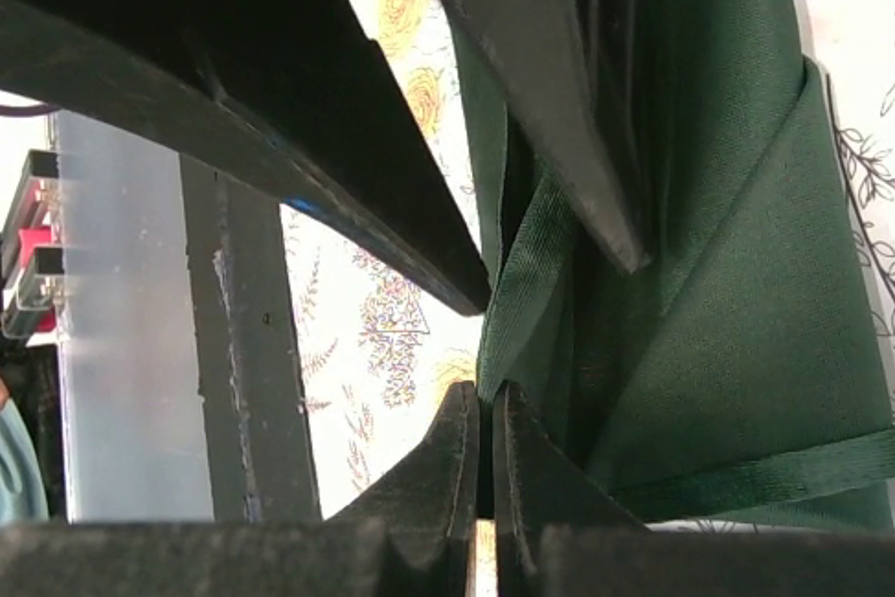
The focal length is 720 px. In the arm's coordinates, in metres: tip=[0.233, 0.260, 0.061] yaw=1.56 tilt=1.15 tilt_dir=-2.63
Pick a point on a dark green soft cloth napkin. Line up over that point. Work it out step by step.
Dark green soft cloth napkin: at (710, 382)
Going straight down, the gripper lands at: (564, 394)
Error right in the image ≈ 0.032 m
Error up in the image ≈ 0.003 m
Image right, in the arm's axes = (cos(yaw), sin(yaw)) = (cos(1.56), sin(1.56)) = (0.011, 1.000)
Image up, in the arm's axes = (-sin(yaw), cos(yaw)) = (-1.000, 0.011)
Move = error right · image right + error up · image up = 0.032 · (0.011, 1.000) + 0.003 · (-1.000, 0.011) = (-0.003, 0.032) m
Goal = tip + move = (0.233, 0.260) + (-0.003, 0.032) = (0.230, 0.292) m
Length of the move = √((-0.003)² + 0.032²) = 0.032 m
Lined up to begin with (within 0.02 m)? 0.032 ≥ 0.02, so no
